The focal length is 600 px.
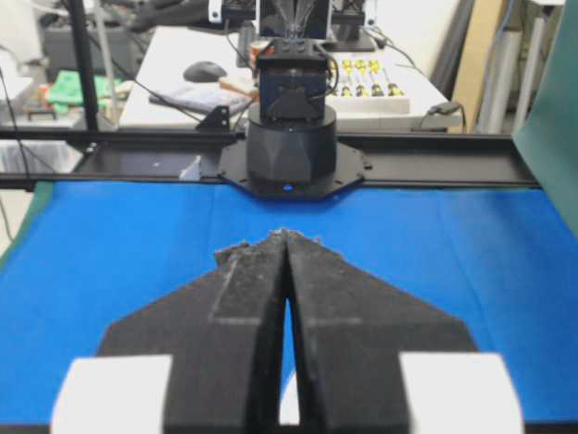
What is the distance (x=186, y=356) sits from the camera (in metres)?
0.086

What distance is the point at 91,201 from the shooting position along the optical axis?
29.53 inches

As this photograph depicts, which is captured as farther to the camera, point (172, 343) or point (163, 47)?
point (163, 47)

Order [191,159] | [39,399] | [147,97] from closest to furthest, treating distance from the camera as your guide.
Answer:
[39,399] < [191,159] < [147,97]

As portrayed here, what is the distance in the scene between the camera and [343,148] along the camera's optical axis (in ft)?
2.792

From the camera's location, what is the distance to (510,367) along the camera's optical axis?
0.254ft

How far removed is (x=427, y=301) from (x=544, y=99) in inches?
31.07

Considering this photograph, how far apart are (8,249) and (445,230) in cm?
49.3

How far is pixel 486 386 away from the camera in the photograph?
0.078 meters

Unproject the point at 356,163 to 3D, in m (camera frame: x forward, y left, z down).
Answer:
(0.810, -0.091, -0.072)

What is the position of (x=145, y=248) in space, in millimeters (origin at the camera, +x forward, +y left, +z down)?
(655, 157, 35)

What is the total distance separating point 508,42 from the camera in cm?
221.3

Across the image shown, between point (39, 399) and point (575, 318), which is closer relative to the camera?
point (39, 399)

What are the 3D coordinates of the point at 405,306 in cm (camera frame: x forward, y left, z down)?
(9.6, -1.9, 1.4)

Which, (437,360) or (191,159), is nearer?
(437,360)

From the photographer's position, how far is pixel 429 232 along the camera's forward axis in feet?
2.285

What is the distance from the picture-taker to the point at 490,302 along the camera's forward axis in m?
0.588

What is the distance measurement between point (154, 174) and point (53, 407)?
0.751 meters

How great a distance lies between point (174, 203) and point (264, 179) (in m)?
0.117

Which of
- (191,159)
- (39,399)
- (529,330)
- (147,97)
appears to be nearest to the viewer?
(39,399)

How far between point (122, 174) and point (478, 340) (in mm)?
777

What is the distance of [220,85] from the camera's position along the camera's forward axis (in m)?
1.204

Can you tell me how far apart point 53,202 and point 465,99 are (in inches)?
89.91
